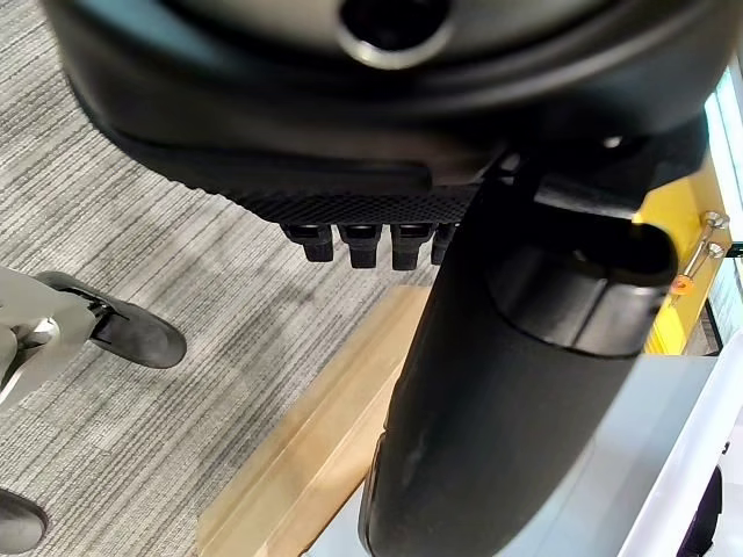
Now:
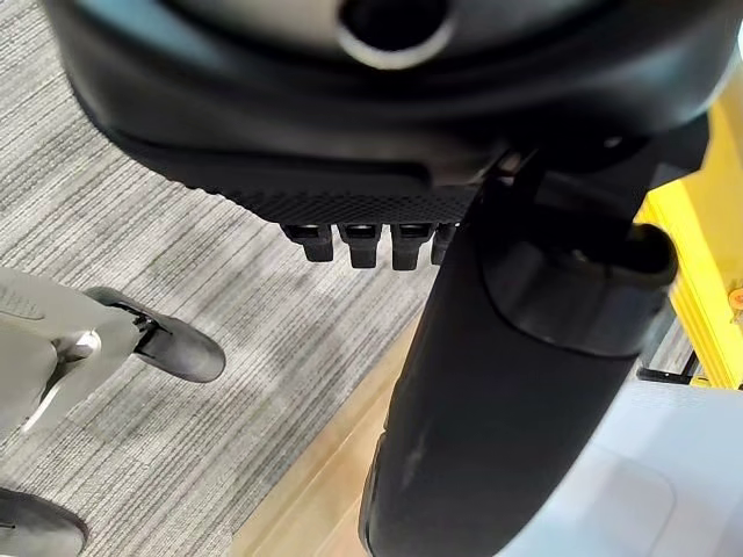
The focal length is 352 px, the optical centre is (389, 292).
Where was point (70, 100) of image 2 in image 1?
[15, 77]
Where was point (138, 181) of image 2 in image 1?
[89, 162]
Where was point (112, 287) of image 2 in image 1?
[64, 271]
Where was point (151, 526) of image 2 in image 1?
[113, 511]
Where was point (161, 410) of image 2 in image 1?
[120, 396]
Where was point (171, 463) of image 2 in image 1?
[132, 449]
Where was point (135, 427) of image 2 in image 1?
[93, 414]
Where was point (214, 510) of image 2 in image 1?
[178, 494]
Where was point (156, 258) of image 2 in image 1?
[110, 242]
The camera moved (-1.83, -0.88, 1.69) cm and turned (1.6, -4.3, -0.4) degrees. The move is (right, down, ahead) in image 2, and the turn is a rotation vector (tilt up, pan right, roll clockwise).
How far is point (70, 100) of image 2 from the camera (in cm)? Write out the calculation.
Same point in image 1: (15, 77)
Lens distortion: too large to triangulate
Depth by eye ≈ 47.8 cm
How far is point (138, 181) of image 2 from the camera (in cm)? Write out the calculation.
Same point in image 1: (89, 162)
Lens distortion: small
Without the rotation = (89, 162) rotated by (-1.6, 4.3, 0.4) degrees = (135, 178)
Disparity in x = 135 − 138 = -3 px, too small to triangulate
Depth by eye ≈ 50.5 cm
